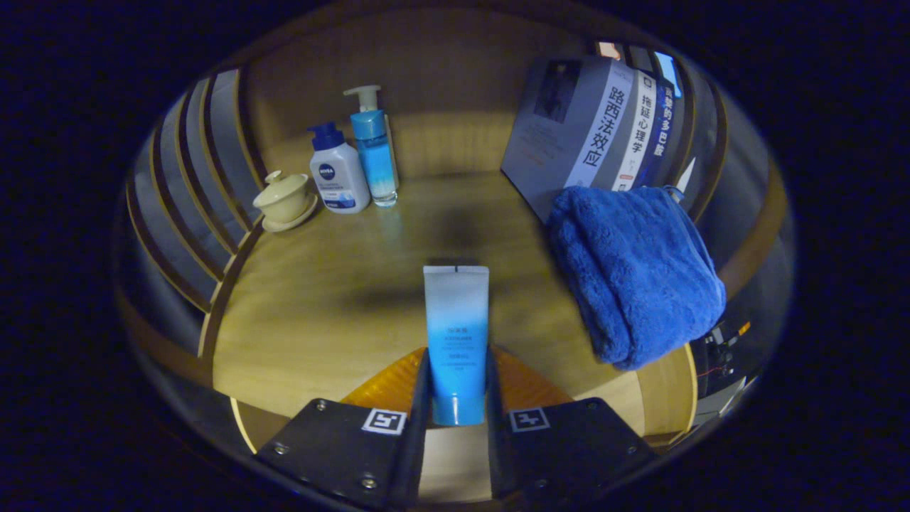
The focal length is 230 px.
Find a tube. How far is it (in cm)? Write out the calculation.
Pixel: (456, 341)
Endpoints: (427, 345), (488, 345)
Apparent size = 488 - 427 = 61 px
Actual size ≈ 3.5 cm
Distance = focal length · actual size / apparent size = 230 · 3.5 / 61 = 13.2 cm
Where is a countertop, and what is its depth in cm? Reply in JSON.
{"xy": [320, 299], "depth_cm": 18.6}
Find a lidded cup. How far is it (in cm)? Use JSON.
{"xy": [284, 199], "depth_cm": 21.5}
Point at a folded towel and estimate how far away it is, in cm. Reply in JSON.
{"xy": [633, 274], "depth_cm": 13.0}
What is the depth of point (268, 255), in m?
0.222
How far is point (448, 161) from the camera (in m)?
0.327
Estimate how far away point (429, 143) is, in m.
0.293
